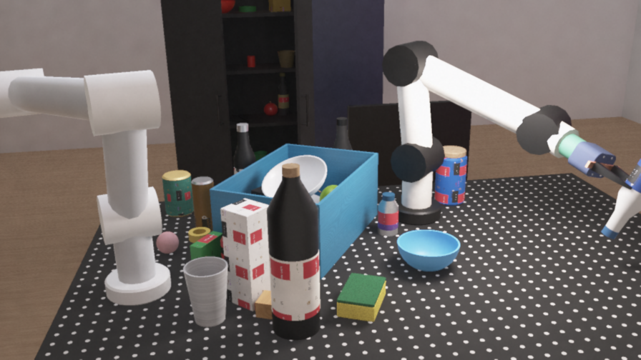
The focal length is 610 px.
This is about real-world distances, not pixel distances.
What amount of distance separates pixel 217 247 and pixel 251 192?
169mm

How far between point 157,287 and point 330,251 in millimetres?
366

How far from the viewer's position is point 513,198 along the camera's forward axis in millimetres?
1696

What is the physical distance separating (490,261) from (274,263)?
1.797 ft

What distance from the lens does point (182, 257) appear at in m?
1.391

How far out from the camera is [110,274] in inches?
49.04

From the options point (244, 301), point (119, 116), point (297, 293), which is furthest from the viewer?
point (244, 301)

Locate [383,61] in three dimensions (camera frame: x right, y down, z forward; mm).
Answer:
(152, -284, 1460)

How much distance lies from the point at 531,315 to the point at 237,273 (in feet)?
1.839

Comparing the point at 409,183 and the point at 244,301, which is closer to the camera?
the point at 244,301

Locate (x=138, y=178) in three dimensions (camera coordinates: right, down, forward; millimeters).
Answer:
(-328, -3, 1094)

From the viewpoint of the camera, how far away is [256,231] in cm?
113.0

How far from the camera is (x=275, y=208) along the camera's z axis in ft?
3.312

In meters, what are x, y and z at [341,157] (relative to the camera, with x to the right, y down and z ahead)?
(0.055, -0.059, 1.590)

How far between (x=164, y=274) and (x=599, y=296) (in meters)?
0.870

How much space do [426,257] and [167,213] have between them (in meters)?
0.727

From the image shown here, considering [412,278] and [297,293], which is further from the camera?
[412,278]

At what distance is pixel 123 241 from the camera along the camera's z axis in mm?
1175

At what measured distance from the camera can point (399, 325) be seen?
43.84 inches

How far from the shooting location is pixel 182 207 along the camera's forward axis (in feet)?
5.270

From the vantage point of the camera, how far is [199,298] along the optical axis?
1.093m

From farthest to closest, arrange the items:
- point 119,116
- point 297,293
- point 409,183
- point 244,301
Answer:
point 409,183 → point 244,301 → point 297,293 → point 119,116

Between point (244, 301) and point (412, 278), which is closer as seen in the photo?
point (244, 301)
